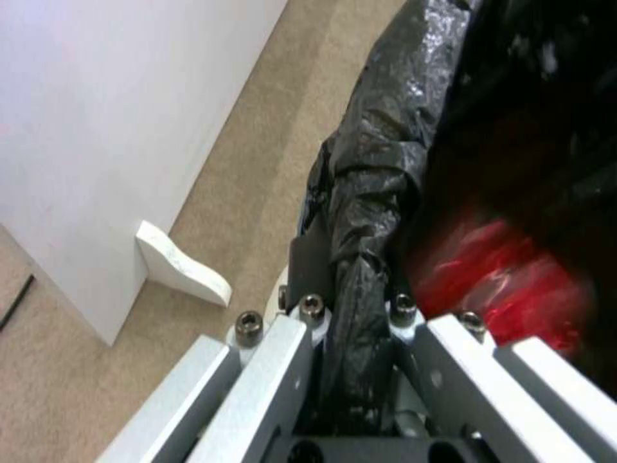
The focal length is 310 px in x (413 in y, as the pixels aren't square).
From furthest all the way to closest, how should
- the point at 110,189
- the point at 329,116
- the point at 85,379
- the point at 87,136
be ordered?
1. the point at 329,116
2. the point at 85,379
3. the point at 110,189
4. the point at 87,136

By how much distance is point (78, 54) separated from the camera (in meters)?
0.29

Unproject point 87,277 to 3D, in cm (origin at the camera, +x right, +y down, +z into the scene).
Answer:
(-26.6, 4.2, 37.6)

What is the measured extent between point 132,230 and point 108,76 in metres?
0.17

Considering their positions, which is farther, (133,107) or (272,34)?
(272,34)

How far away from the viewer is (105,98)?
333 mm

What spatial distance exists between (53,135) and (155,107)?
156mm

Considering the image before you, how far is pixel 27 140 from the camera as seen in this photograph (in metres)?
0.26

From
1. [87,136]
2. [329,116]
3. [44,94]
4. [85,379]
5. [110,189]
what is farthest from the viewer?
[329,116]

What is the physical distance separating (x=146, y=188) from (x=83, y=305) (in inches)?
5.48

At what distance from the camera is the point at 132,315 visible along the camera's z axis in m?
0.51

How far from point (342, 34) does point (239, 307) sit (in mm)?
721

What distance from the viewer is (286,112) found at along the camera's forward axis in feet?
2.53

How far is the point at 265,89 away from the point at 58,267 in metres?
0.57

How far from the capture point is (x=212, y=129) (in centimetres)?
63.3

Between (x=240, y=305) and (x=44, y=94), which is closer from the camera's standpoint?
(x=44, y=94)

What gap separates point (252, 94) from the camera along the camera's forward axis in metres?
0.77

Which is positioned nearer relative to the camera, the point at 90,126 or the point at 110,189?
the point at 90,126

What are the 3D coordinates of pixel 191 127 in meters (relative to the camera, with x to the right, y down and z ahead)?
(-0.202, -0.134, 0.542)

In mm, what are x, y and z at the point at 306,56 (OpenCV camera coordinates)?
(-6, -366, 879)

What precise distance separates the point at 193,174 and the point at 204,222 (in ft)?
0.23

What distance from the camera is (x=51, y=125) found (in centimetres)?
27.8

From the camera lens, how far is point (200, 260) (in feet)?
1.86
